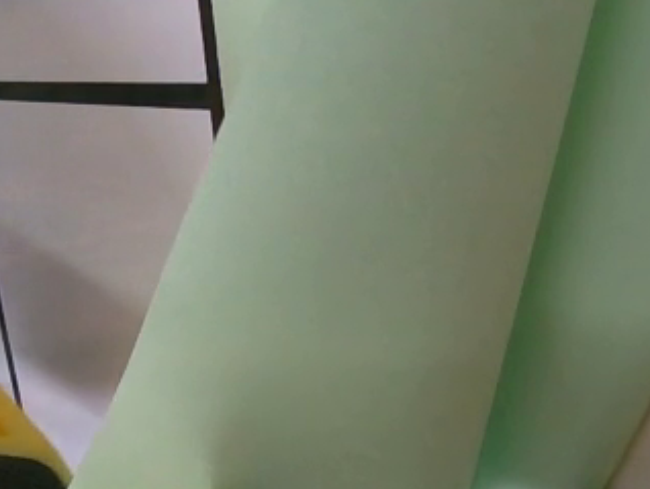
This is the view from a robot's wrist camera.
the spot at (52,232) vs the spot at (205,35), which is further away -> The spot at (52,232).
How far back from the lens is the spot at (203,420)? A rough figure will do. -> About 10 centimetres.
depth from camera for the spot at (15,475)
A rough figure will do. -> About 12 centimetres.
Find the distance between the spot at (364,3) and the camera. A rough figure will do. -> About 8 centimetres.
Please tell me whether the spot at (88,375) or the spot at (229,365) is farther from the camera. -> The spot at (88,375).
